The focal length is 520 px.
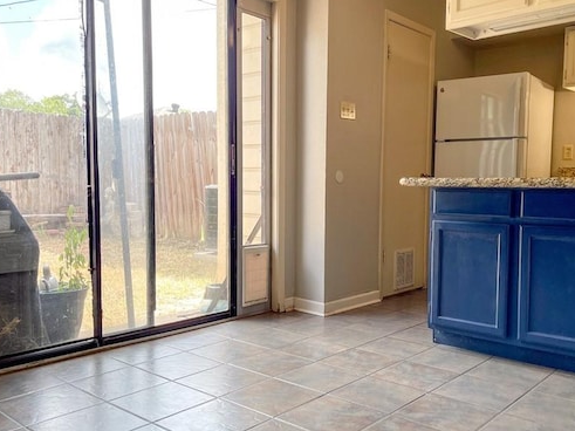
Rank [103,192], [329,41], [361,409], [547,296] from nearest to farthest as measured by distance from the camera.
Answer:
[361,409]
[547,296]
[103,192]
[329,41]

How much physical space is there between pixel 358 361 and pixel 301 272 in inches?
47.5

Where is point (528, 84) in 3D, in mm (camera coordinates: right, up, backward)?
(1869, 1012, -3961)

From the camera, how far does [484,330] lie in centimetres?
264

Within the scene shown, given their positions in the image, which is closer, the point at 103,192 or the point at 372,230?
the point at 103,192

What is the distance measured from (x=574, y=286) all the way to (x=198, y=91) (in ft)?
7.82

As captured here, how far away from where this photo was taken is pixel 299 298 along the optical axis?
376cm

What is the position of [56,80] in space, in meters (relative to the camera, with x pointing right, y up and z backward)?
(-1.15, 0.68, -2.71)

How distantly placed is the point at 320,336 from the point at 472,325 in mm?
872

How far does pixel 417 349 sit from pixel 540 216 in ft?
3.13

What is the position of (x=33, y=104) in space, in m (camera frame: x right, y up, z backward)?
(-1.23, 0.54, -2.64)

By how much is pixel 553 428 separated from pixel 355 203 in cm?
220

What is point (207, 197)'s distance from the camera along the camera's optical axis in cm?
338

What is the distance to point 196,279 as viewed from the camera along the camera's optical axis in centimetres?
336

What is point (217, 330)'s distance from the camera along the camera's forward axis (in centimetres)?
323

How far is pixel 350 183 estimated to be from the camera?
3751mm

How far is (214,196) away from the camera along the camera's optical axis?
11.2ft

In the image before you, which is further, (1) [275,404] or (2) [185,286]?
(2) [185,286]

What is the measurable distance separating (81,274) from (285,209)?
1.42 metres

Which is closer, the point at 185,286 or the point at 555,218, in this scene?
the point at 555,218

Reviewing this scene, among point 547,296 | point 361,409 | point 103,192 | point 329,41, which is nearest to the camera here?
point 361,409

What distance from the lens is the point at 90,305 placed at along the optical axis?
285cm

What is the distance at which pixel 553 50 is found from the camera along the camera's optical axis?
458 centimetres
